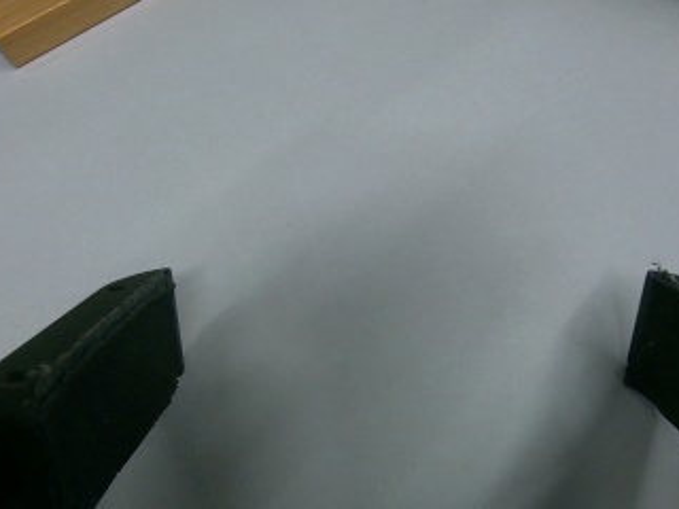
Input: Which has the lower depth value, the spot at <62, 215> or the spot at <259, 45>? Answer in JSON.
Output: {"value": "spot at <62, 215>"}
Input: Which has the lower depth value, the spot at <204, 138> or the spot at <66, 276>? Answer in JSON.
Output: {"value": "spot at <66, 276>"}
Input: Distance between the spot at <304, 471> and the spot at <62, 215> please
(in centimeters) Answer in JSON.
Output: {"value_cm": 8.5}
